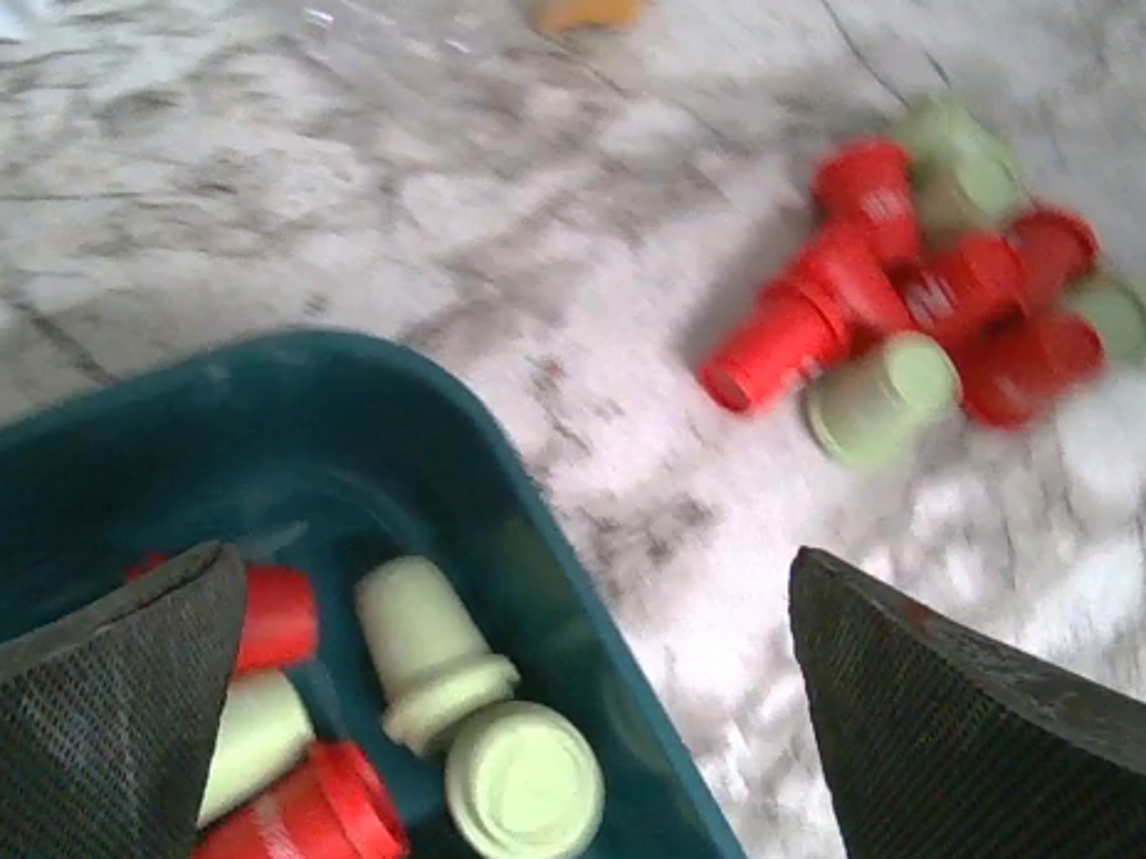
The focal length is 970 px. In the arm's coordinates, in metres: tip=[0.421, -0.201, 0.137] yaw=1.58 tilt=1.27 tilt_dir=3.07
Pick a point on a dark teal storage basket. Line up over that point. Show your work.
Dark teal storage basket: at (329, 452)
Going straight down, the gripper lands at: (404, 672)
Offset right in the picture: about -0.021 m
Offset up in the picture: about 0.063 m
Picture right, in the arm's axes = (cos(yaw), sin(yaw)) = (cos(1.58), sin(1.58)) = (-0.009, 1.000)
Picture up, in the arm's axes = (-sin(yaw), cos(yaw)) = (-1.000, -0.009)
Move = offset right * picture right + offset up * picture up = -0.021 * (-0.009, 1.000) + 0.063 * (-1.000, -0.009) = (-0.063, -0.022) m
Target = tip + move = (0.421, -0.201) + (-0.063, -0.022) = (0.358, -0.223) m
Distance to move = sqrt((-0.063)^2 + (-0.022)^2) = 0.067 m
Already lined up (within 0.02 m)? 0.067 >= 0.02, so no
